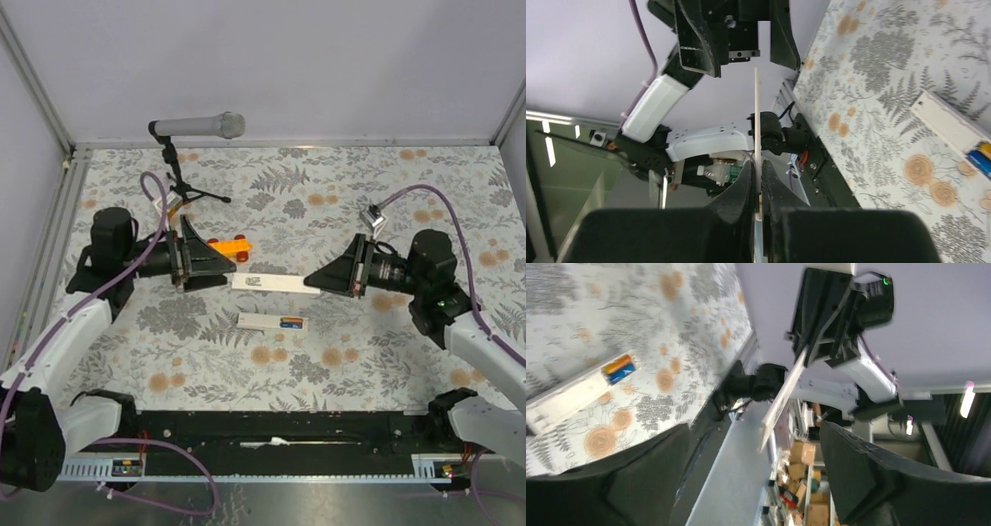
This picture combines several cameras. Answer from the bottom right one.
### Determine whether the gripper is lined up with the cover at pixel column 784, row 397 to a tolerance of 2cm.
Nope.

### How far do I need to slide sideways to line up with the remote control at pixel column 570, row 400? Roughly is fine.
The off-center distance of the remote control at pixel column 570, row 400 from the gripper centerline is 19cm left.

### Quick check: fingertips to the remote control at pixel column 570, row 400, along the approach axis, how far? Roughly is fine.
Along the tool axis, the remote control at pixel column 570, row 400 sits beyond the tool tip by 7cm.

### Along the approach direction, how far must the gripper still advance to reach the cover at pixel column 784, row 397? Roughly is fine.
Looking down the gripper's axis, the fingertips are behind the cover at pixel column 784, row 397 by 5cm.

